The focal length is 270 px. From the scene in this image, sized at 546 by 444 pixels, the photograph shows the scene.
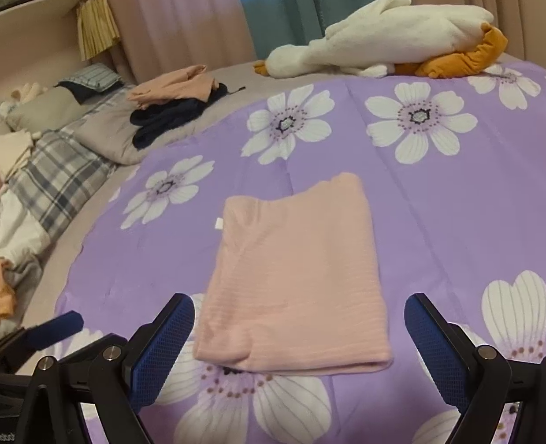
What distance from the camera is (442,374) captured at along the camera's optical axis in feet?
0.224

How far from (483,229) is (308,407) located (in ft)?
0.918

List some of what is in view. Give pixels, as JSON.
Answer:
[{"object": "plaid quilt", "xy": [53, 181]}]

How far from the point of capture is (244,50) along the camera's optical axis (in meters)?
1.243

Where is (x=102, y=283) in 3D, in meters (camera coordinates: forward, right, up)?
(0.416, -0.312, -0.111)

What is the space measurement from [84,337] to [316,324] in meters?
0.366

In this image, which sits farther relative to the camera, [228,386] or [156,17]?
[156,17]

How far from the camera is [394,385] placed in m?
0.181

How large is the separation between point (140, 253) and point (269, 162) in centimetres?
30.2

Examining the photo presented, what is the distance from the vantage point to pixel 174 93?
0.708m

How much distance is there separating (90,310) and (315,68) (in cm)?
88.0

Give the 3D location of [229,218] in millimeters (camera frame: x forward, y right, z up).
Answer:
(328, -53, 4)

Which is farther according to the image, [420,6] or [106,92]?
[106,92]

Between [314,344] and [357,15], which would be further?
[357,15]

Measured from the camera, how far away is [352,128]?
1.646ft

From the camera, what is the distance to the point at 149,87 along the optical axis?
717mm

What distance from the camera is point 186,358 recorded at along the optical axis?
0.262 meters

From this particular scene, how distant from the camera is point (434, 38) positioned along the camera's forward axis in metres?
0.448
